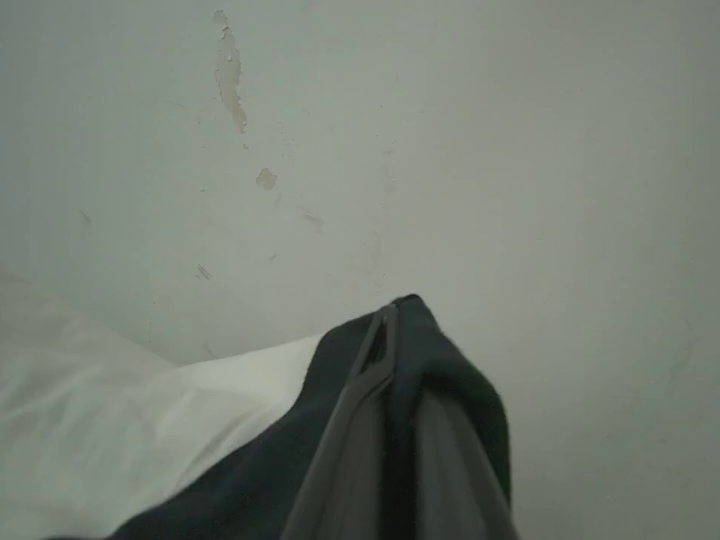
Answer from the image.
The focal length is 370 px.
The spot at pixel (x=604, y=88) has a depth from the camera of 226mm.
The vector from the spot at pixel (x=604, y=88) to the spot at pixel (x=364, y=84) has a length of 164mm.
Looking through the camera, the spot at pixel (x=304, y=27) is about 275mm away.
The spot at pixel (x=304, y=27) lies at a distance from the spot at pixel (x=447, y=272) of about 209mm.
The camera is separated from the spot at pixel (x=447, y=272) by 273mm.
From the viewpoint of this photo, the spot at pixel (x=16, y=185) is 368mm away.
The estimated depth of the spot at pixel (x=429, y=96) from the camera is 258mm.
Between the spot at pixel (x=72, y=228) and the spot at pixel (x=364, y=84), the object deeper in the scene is the spot at pixel (x=72, y=228).
